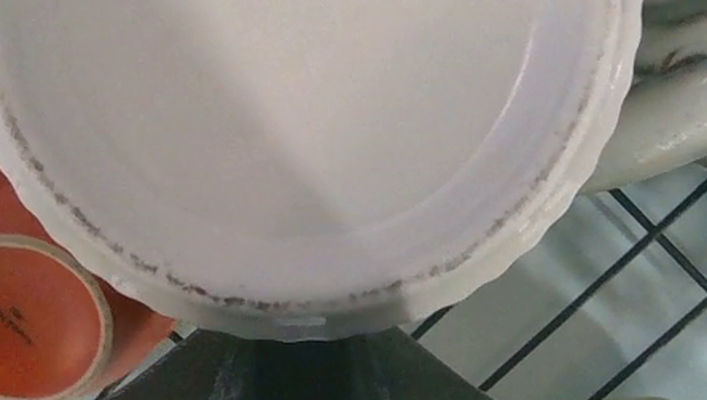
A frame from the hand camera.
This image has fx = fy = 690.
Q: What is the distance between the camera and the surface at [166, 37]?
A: 80 mm
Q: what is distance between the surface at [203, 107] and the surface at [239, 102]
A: 4 mm
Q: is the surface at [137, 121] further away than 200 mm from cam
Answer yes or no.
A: no
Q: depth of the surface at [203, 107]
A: 81 mm
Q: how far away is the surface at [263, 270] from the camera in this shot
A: 85 mm
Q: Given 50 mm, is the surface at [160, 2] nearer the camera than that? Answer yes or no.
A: no
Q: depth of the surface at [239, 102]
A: 81 mm
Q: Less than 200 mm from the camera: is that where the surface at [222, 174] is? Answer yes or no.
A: yes
